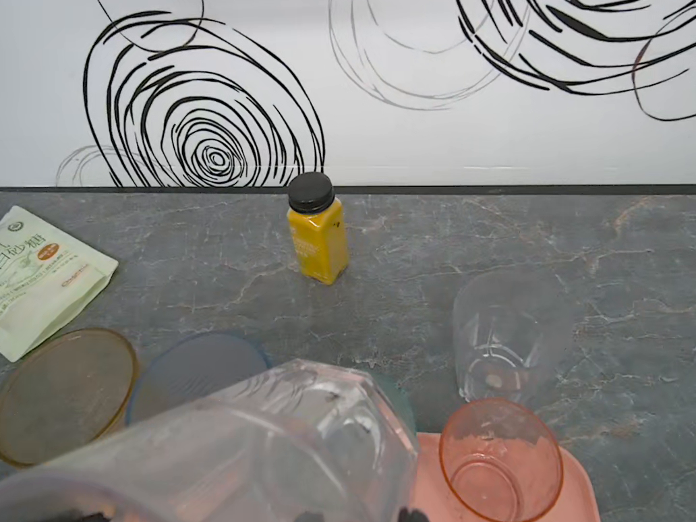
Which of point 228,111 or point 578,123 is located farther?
point 228,111

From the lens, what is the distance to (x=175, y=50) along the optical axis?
1.752ft

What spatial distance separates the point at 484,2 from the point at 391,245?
0.802ft

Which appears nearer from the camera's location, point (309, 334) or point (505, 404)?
point (505, 404)

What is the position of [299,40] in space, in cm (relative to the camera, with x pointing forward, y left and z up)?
(50.6, 5.4, 22.5)

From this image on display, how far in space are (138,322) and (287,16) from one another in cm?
34.0

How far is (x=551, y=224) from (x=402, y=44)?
0.805 ft

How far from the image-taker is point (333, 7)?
0.479m

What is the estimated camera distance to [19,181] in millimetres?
688

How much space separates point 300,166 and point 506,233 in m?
0.278

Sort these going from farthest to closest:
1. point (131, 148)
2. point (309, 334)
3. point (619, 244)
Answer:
1. point (131, 148)
2. point (619, 244)
3. point (309, 334)

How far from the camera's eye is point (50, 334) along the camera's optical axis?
472 millimetres

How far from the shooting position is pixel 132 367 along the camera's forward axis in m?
0.271

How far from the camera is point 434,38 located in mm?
484

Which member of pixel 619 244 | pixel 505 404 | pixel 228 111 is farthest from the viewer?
pixel 228 111

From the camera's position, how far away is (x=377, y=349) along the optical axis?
425 millimetres

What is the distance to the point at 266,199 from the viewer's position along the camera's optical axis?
580mm

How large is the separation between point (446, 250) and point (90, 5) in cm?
46.6

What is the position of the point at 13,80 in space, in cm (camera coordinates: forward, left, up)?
(58.5, 42.2, 21.2)

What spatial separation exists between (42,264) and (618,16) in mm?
663

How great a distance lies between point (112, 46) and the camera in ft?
1.774

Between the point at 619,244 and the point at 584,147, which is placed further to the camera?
the point at 584,147

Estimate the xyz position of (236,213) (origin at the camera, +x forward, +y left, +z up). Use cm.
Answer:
(57.0, 13.9, 5.4)
